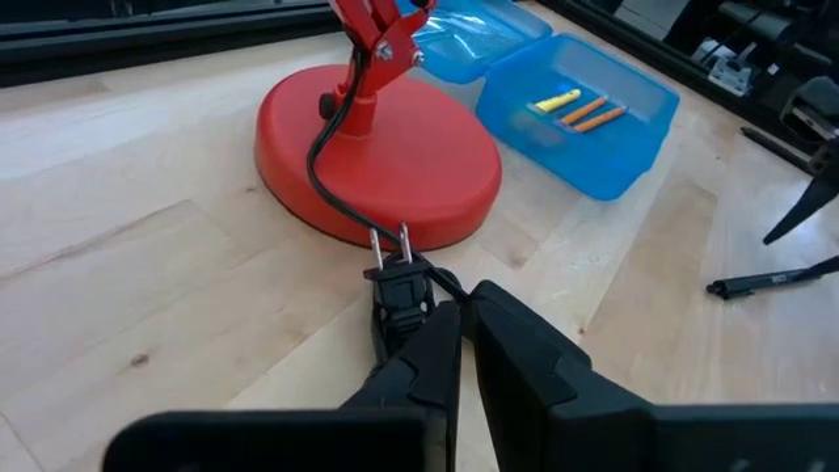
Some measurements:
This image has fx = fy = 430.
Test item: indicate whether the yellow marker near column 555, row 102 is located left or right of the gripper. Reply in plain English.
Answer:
From the hand's current position, the yellow marker near column 555, row 102 is to the right.
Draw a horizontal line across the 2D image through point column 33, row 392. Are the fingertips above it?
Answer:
Yes.
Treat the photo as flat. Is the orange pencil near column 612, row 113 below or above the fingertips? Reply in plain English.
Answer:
In the photo, the orange pencil near column 612, row 113 is above the fingertips.
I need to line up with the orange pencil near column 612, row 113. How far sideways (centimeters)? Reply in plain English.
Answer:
The lateral shift required before the jaws line up with the orange pencil near column 612, row 113 is 17.6 centimeters right.
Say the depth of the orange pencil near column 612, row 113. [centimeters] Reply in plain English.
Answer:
The z-distance from the camera to the orange pencil near column 612, row 113 is 41.5 centimeters.
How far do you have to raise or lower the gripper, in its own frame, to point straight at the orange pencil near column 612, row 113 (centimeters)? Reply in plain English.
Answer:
In the tool frame, the up-or-down offset from the tool line to the orange pencil near column 612, row 113 is 3.1 centimeters up.
